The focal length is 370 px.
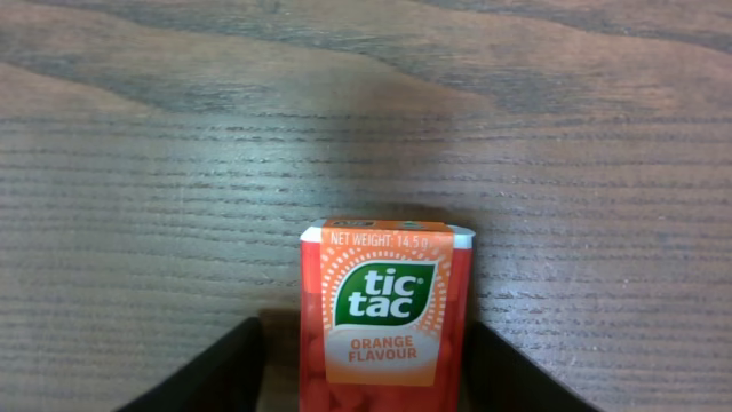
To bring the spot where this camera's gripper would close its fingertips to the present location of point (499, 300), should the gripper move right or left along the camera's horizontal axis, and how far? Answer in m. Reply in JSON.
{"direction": "right", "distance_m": 0.035}

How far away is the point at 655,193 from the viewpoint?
0.289 feet

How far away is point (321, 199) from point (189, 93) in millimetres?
41

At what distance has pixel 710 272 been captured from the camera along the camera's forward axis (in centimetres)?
9.0

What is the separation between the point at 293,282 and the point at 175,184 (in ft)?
0.123

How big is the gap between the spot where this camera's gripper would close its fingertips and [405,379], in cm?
1.8

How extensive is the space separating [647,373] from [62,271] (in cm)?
14.9

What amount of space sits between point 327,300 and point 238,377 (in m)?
0.027

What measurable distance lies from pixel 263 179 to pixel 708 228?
0.108 m

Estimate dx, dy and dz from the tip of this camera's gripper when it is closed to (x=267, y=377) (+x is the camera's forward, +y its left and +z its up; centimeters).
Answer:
(0.0, 2.4, -0.9)

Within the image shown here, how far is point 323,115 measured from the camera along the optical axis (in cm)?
8.8

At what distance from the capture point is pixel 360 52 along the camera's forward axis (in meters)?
0.087

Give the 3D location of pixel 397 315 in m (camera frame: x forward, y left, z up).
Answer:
(0.081, -0.009, -0.024)

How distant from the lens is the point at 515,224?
0.293 ft

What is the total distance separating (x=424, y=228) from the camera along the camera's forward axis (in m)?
0.084

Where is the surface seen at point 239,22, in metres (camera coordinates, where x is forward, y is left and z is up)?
(0.087, 0.028, 0.043)

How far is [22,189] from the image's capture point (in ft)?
0.297

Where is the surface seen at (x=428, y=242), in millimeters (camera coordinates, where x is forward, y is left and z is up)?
(79, -15, -7)

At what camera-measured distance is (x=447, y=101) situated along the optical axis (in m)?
0.087

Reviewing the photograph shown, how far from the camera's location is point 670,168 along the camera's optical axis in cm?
8.8

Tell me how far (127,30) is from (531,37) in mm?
95
